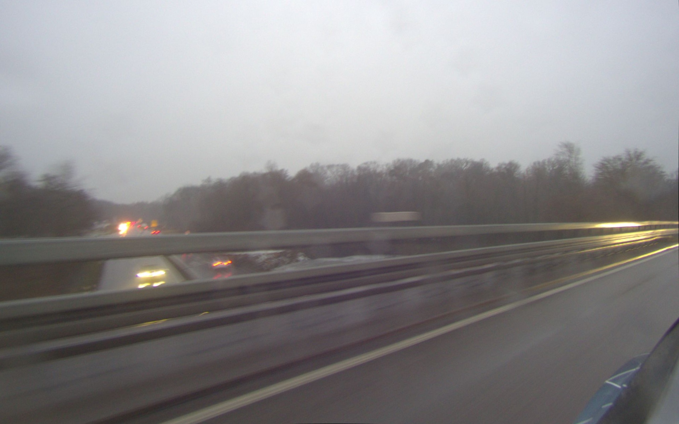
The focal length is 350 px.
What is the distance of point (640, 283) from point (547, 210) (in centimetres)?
1854

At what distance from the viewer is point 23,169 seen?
3810 cm

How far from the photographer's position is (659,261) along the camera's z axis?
11126mm

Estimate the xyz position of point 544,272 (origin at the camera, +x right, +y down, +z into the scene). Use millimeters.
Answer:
(5029, 1479, 8410)

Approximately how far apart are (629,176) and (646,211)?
438cm

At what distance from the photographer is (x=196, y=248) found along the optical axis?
138 inches

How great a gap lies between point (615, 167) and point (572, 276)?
102 ft

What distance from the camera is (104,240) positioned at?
3.04m

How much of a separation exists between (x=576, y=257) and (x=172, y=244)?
1247 cm

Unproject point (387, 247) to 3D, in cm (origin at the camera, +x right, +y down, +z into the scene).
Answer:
(83, 60, 558)

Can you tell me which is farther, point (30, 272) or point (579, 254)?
point (579, 254)

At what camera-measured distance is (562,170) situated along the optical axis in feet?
96.0

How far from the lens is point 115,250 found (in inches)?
121

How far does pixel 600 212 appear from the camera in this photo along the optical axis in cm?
2324

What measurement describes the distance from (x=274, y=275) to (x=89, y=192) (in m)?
24.8

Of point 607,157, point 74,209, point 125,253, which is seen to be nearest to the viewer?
point 125,253

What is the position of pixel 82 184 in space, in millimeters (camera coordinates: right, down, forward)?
(-31493, -2853, 43851)

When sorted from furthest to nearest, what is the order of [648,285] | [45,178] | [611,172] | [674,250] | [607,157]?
[45,178]
[607,157]
[611,172]
[674,250]
[648,285]

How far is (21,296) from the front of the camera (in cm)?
2385

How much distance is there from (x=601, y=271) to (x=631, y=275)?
65 centimetres

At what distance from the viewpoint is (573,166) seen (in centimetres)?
2850

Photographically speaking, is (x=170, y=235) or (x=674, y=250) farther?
(x=674, y=250)

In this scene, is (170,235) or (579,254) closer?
(170,235)
